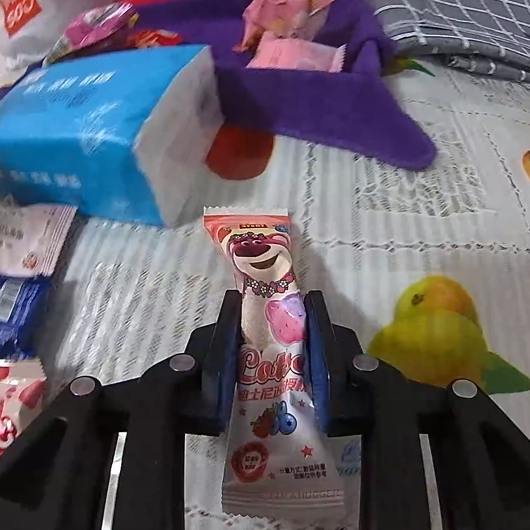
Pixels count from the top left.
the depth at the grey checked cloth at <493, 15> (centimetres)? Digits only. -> 26.0
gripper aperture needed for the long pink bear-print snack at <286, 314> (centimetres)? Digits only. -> 1.2
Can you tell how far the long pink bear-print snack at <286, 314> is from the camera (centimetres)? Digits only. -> 10.3
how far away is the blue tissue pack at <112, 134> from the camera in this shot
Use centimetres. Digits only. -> 11.7
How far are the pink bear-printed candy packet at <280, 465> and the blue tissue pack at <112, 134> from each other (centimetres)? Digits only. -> 13.0
